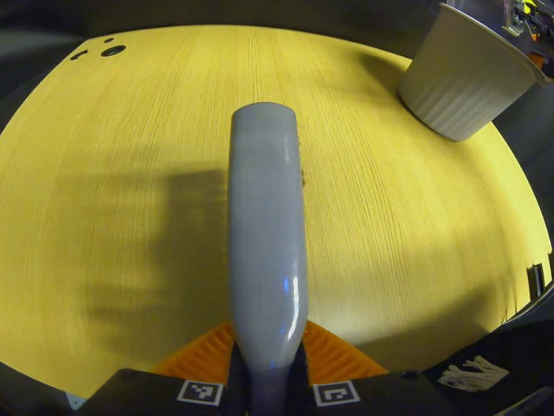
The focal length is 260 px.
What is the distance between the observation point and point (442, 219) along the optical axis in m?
0.295

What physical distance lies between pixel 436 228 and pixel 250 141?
0.942 feet

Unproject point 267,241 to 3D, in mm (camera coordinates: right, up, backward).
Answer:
(-4, -16, -105)

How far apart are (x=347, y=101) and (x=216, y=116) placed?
0.712 ft

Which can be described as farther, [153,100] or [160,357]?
[153,100]

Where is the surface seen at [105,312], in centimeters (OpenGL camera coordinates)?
(-15.5, -10.8, -17.2)

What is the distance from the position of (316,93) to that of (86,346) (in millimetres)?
481

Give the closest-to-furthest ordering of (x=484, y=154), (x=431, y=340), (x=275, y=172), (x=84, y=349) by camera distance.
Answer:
(x=275, y=172)
(x=84, y=349)
(x=431, y=340)
(x=484, y=154)

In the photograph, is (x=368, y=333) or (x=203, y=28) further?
(x=203, y=28)

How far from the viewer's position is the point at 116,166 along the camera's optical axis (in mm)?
242

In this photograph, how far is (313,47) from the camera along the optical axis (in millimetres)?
462

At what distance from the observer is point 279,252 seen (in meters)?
0.103

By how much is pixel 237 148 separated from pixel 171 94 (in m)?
0.275

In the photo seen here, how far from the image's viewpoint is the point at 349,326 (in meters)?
0.212

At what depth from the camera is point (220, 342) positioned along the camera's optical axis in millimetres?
101

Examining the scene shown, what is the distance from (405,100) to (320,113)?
21.3cm

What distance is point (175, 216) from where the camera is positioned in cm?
23.1

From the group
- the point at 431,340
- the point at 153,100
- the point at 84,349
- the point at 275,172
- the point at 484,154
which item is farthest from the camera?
the point at 484,154

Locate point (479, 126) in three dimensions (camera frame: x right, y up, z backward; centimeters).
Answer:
(36.5, 16.3, -32.3)

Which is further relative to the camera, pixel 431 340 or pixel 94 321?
pixel 431 340

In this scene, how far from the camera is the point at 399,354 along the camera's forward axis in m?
0.203

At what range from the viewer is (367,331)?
0.212 m

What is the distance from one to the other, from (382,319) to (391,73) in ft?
1.916
